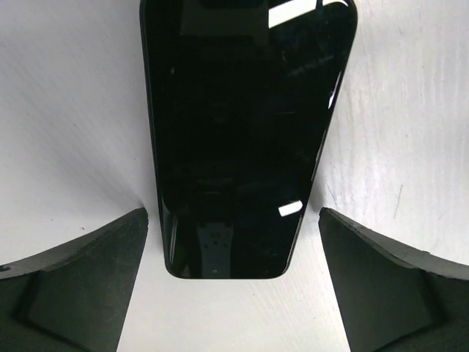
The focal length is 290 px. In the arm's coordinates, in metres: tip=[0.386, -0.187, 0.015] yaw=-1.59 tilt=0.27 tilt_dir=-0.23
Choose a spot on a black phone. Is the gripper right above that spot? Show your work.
Black phone: pixel (245, 73)
Going straight down, the gripper lands at: (233, 213)
Gap right in the image: about 0.005 m
Gap up in the image: about 0.073 m
Image right, in the arm's axes = (cos(yaw), sin(yaw)) = (cos(-1.59), sin(-1.59)) = (-0.019, -1.000)
Image up, in the arm's axes = (-sin(yaw), cos(yaw)) = (1.000, -0.019)
Move = gap right * image right + gap up * image up = 0.005 * (-0.019, -1.000) + 0.073 * (1.000, -0.019) = (0.073, -0.006) m
New position = tip + move = (0.386, -0.187) + (0.073, -0.006) = (0.459, -0.193) m
Distance to move = sqrt(0.073^2 + (-0.006)^2) = 0.073 m
Lined up (within 0.02 m)? 0.073 >= 0.02, so no
